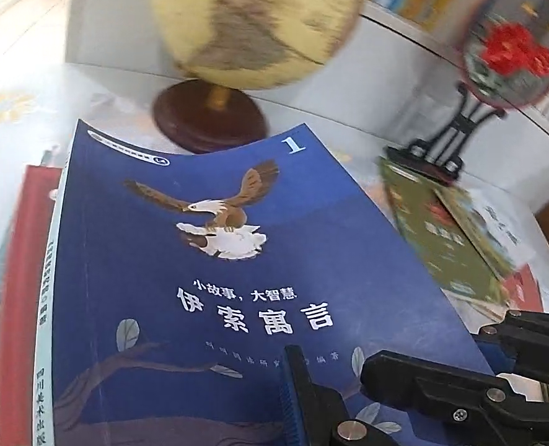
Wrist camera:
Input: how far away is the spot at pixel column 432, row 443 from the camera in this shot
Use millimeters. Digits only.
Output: 111
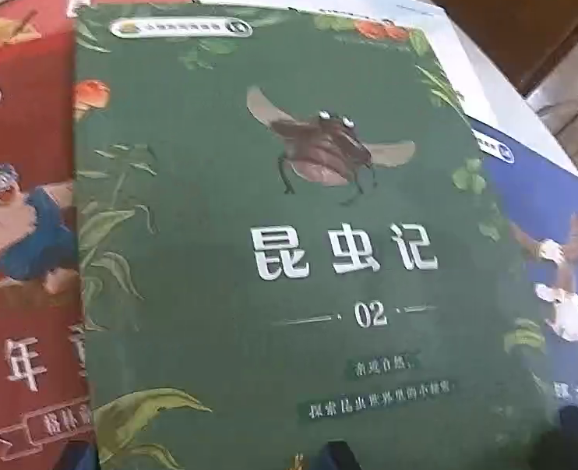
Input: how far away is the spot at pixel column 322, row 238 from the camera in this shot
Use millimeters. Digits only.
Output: 152
